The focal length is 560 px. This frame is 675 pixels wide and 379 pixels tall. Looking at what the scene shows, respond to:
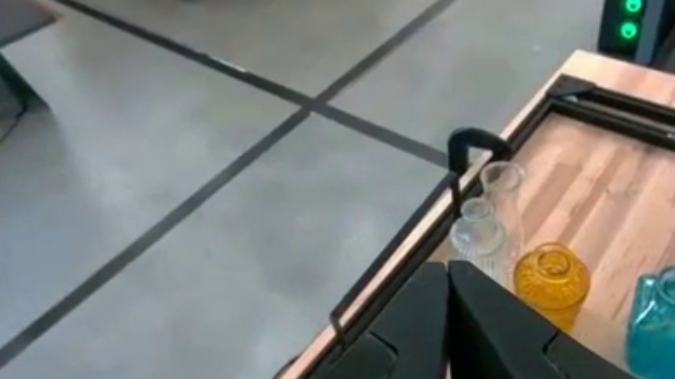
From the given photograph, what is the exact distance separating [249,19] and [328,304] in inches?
79.14

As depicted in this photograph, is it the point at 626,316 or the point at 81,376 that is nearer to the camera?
the point at 626,316

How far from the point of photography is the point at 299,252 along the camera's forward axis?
190.6cm

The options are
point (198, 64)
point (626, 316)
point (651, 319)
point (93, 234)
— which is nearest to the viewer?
point (651, 319)

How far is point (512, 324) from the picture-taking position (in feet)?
0.243

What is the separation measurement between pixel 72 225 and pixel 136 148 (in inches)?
17.48

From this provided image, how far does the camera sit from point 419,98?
7.897 ft

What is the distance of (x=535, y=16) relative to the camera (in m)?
2.747

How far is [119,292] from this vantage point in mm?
1930

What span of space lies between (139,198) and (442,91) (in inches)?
51.92

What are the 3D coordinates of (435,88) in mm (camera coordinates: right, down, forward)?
(440, -450, 2440)

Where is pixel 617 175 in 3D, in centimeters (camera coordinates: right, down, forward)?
(40.1, -2.0, 75.6)

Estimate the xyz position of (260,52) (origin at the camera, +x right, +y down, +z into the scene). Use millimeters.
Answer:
(-385, -703, 2910)

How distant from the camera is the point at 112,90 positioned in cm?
287.8

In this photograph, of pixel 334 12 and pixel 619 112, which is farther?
pixel 334 12

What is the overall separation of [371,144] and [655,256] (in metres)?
1.629

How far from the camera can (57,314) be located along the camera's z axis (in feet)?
6.257

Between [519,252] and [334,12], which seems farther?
[334,12]

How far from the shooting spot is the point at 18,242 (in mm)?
2193

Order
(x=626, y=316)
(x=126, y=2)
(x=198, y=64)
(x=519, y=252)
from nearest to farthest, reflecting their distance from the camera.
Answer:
1. (x=626, y=316)
2. (x=519, y=252)
3. (x=198, y=64)
4. (x=126, y=2)

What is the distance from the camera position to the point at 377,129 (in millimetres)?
2308

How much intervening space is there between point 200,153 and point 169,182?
0.617 ft

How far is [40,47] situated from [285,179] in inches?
79.49
